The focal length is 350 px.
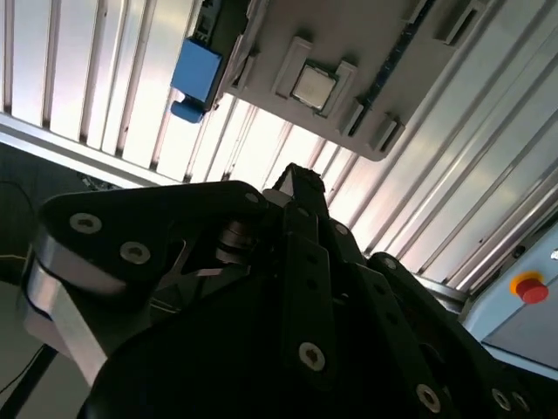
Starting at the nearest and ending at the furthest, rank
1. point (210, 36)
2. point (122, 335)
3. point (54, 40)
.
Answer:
point (122, 335), point (210, 36), point (54, 40)

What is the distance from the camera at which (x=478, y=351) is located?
3.77 inches

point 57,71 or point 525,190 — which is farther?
point 525,190

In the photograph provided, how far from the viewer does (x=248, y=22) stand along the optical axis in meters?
0.18

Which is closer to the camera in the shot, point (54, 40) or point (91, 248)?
point (91, 248)

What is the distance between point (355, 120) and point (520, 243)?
0.888 ft

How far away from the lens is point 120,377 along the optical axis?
0.06 meters

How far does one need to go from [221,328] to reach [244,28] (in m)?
0.16

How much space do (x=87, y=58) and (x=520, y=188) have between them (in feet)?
1.57

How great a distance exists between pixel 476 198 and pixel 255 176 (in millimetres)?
254

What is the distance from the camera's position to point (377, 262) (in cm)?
12.3

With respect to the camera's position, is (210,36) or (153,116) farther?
(153,116)

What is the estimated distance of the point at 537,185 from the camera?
15.06 inches

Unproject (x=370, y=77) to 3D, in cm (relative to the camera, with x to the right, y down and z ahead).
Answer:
(8.7, -12.2, 32.4)

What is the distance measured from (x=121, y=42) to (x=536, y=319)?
0.58 m

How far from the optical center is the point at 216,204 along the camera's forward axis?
0.345 feet

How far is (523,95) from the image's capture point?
0.33 metres

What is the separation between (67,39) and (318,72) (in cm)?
24.1

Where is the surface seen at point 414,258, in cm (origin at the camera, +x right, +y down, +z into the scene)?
(17.6, 6.7, 44.3)

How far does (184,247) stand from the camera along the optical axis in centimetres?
9.9

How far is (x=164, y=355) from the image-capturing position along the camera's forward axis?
62mm

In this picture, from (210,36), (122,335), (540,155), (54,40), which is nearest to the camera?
(122,335)

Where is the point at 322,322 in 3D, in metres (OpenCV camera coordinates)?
(0.010, 0.026, 0.077)
